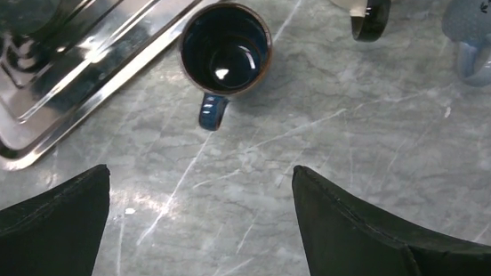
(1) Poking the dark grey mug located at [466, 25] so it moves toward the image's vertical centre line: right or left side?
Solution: right
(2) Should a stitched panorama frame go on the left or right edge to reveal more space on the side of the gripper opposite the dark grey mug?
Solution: left
